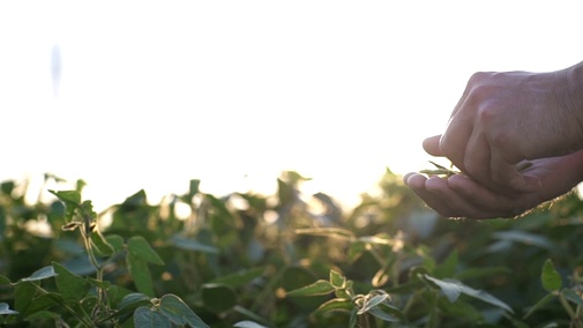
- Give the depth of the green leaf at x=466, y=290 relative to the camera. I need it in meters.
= 1.22
